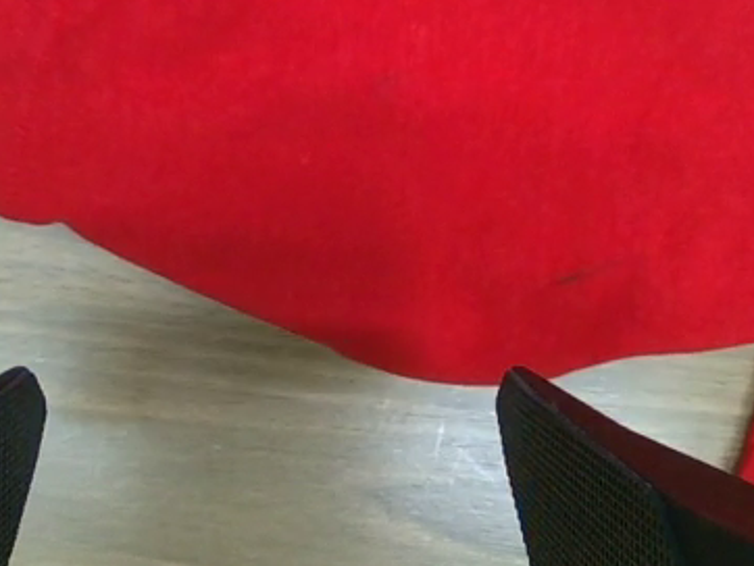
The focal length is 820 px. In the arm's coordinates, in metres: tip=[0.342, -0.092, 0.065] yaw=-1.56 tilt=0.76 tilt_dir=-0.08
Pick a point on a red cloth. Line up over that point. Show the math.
Red cloth: pixel (461, 90)
Where the gripper would land: (256, 339)
Error right in the picture: about 0.048 m
Error up in the picture: about 0.057 m
Picture right, in the arm's axes = (cos(yaw), sin(yaw)) = (cos(-1.56), sin(-1.56)) = (0.011, -1.000)
Picture up, in the arm's axes = (-sin(yaw), cos(yaw)) = (1.000, 0.011)
Move = error right * picture right + error up * picture up = 0.048 * (0.011, -1.000) + 0.057 * (1.000, 0.011) = (0.058, -0.047) m
New position = tip + move = (0.342, -0.092) + (0.058, -0.047) = (0.400, -0.139) m
Distance to move = sqrt(0.058^2 + (-0.047)^2) = 0.075 m
Lined up to begin with (within 0.02 m)? 0.075 >= 0.02, so no
